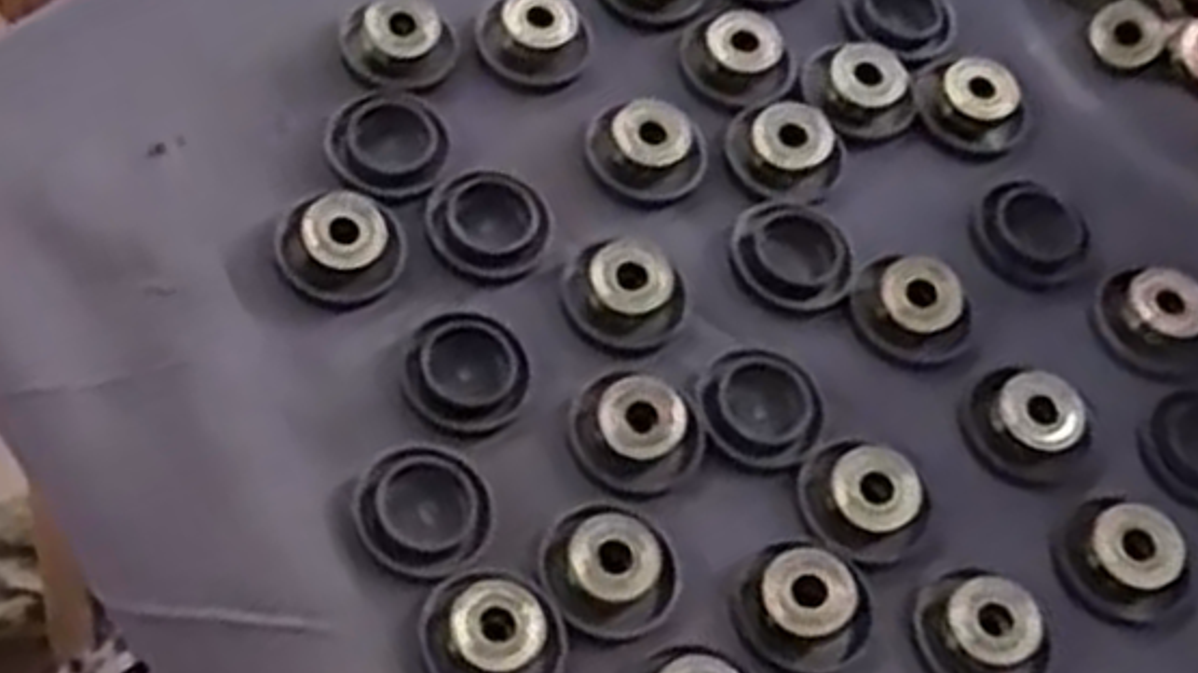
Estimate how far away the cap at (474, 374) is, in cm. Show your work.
Edge pixels: (403, 374), (529, 374)
Real size ~ 3.2 cm
Apparent size = 529 - 403 = 126 px
Focal length ~ 1650 px
Depth = focal length * real size / apparent size = 1650 * 3.2 / 126 = 41.9 cm
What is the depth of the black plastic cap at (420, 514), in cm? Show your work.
Edge pixels: (350, 513), (490, 513)
Real size ~ 3.3 cm
Apparent size = 490 - 350 = 140 px
Depth = focal length * real size / apparent size = 1650 * 3.3 / 140 = 38.9 cm
